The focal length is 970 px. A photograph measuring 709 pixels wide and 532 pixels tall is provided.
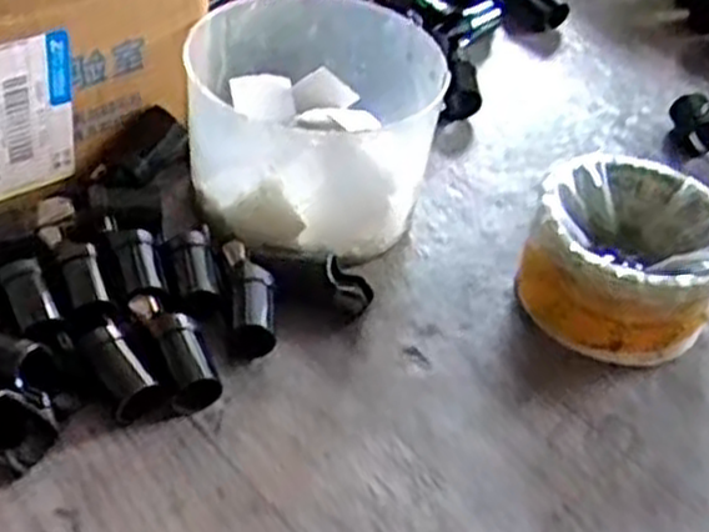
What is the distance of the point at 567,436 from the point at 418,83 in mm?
180

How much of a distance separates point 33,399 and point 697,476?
25.6 cm

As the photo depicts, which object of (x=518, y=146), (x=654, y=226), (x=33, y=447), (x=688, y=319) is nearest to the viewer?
(x=33, y=447)

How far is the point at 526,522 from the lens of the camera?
14.00 inches

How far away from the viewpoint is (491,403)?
0.394m

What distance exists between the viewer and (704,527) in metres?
0.362

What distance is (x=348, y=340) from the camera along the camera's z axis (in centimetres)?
40.9

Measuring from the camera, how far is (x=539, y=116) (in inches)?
21.30

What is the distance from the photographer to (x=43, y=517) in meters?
0.337

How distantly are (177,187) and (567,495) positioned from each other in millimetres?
226

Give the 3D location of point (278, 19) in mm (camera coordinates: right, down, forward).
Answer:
(-36, -118, 466)

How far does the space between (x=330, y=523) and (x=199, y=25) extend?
0.232 metres

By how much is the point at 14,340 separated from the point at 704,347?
0.291 meters

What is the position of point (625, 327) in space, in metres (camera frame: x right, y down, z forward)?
(0.112, 0.025, 0.399)

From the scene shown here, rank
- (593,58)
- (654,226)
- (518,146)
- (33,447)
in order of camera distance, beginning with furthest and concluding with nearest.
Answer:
(593,58) → (518,146) → (654,226) → (33,447)

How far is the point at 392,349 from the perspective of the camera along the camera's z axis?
1.346 ft

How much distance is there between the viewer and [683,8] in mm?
647

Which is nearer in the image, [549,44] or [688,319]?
[688,319]

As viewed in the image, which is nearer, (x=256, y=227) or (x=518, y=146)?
(x=256, y=227)

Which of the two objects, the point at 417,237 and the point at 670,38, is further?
the point at 670,38

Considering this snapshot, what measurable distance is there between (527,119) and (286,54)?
14.5 centimetres

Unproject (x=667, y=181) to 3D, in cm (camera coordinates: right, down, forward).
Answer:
(14.2, -3.8, 44.1)

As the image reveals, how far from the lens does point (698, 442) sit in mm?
396
